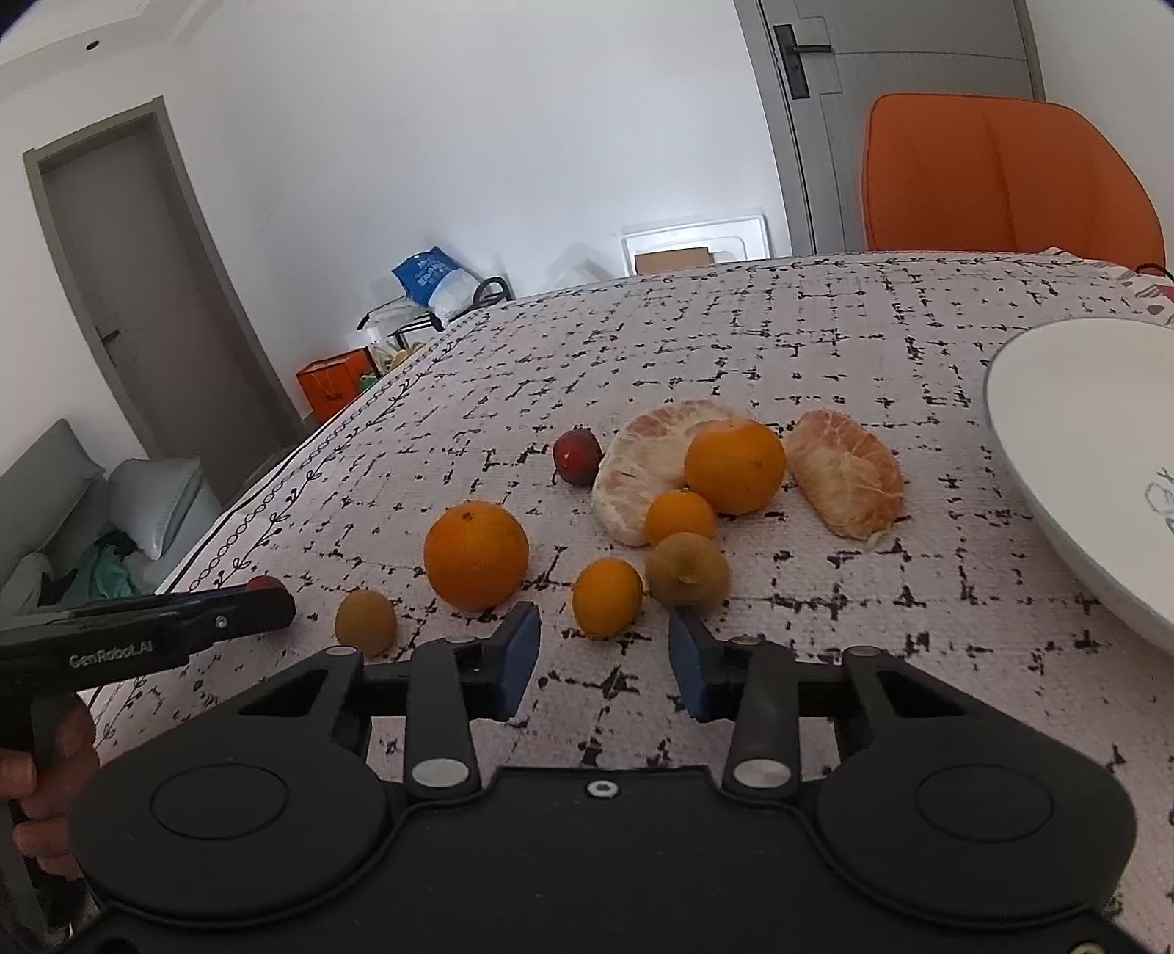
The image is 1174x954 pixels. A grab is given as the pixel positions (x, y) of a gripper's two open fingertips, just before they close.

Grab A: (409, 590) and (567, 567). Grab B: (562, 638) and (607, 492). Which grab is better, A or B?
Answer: A

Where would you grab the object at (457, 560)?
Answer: [[416, 613], [554, 532]]

